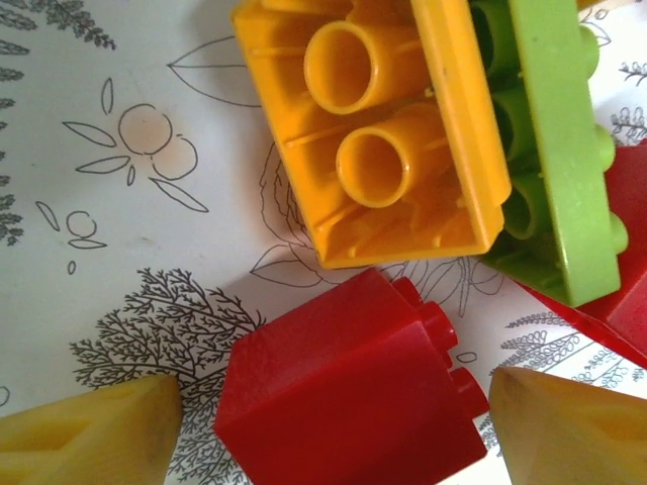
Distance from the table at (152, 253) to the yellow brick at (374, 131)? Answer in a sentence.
The yellow brick at (374, 131) and the table at (152, 253) are 5.6 centimetres apart.
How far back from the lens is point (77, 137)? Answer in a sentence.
Along the camera's viewing axis, point (77, 137) is 8.0 centimetres out.
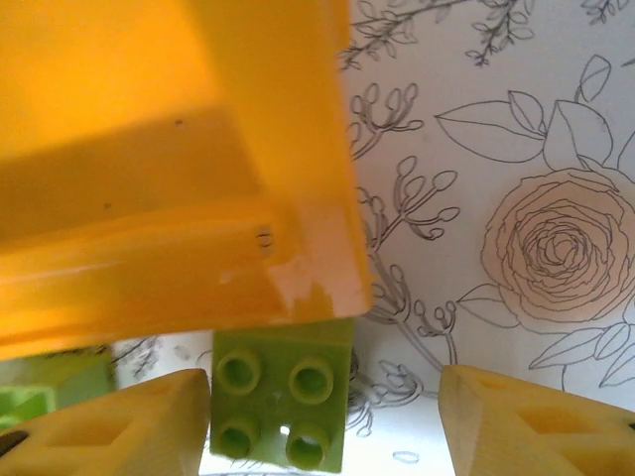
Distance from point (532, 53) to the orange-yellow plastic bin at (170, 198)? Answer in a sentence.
The orange-yellow plastic bin at (170, 198) and point (532, 53) are 9.6 centimetres apart.
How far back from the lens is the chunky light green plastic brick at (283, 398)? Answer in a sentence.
Along the camera's viewing axis, the chunky light green plastic brick at (283, 398) is 8.8 centimetres out.
